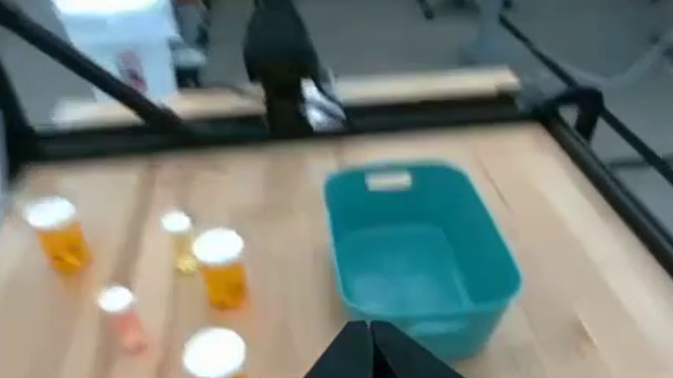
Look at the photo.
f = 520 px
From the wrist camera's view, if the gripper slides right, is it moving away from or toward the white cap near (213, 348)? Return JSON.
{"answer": "away from"}
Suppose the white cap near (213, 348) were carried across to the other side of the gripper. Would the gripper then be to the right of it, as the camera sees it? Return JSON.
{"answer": "no"}
